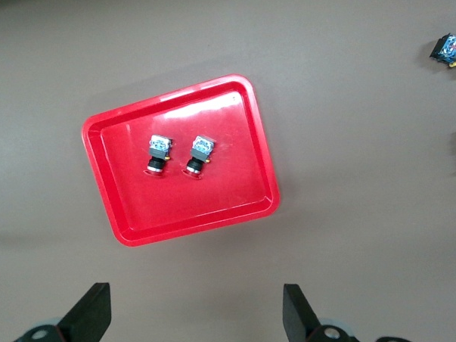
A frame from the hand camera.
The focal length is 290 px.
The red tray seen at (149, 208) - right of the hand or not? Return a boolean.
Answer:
false
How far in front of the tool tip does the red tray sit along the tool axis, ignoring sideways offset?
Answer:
approx. 43.0 cm
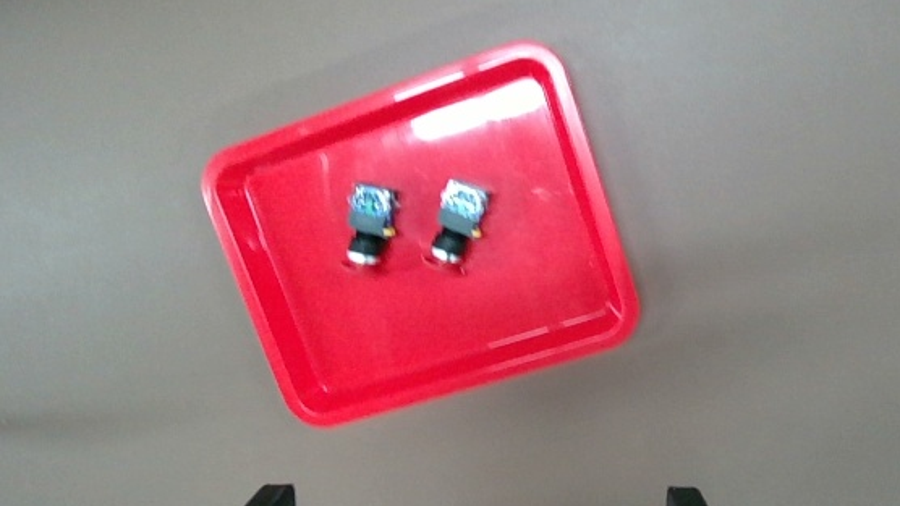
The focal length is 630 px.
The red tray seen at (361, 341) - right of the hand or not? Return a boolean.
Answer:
false
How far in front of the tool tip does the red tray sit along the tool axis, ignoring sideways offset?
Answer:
approx. 41.9 cm
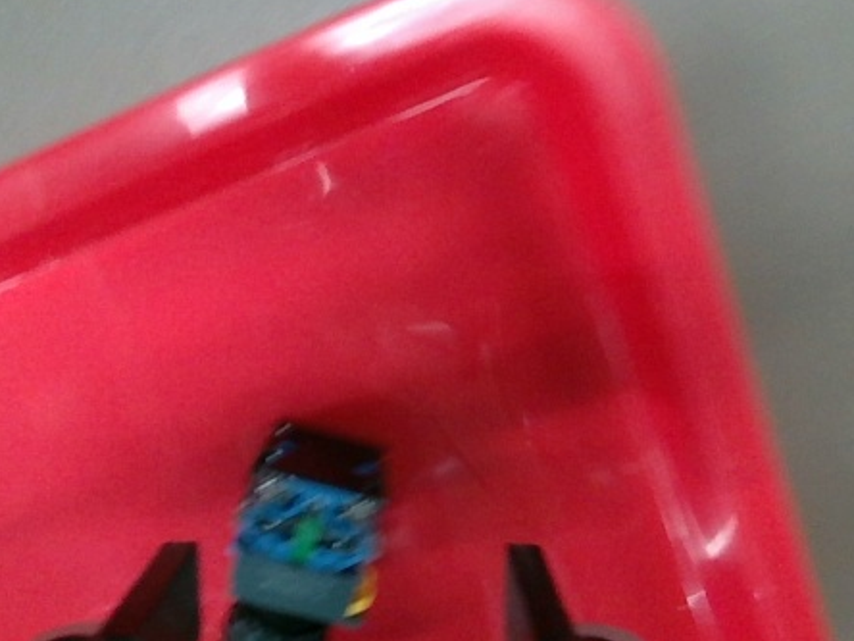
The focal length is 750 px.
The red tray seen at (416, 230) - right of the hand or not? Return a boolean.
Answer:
true
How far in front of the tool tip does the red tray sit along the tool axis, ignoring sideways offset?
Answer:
approx. 3.3 cm
